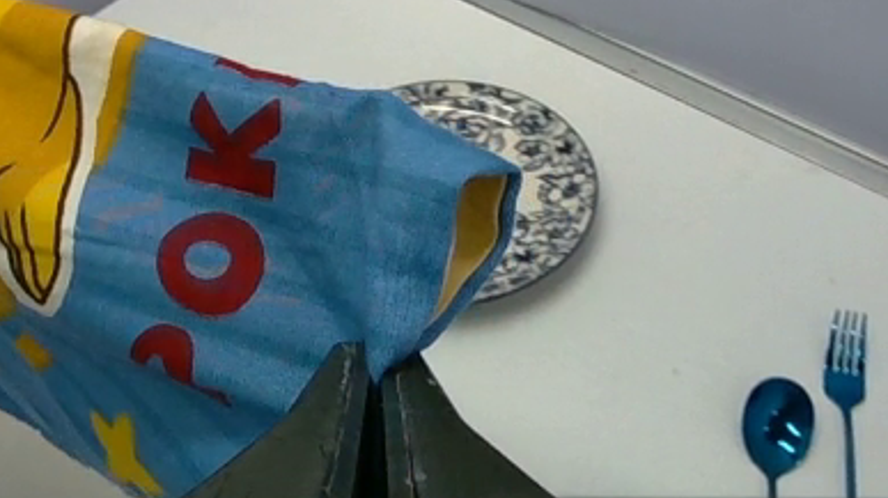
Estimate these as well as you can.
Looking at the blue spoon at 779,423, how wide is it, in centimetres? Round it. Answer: 4 cm.
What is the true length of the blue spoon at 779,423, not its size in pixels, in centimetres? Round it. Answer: 6 cm.
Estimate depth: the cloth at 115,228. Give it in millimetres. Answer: 181 mm.
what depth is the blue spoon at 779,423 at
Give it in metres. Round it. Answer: 0.52 m.
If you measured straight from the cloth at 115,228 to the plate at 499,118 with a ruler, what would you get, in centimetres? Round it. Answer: 54 cm.
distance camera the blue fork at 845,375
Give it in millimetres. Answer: 548 mm.
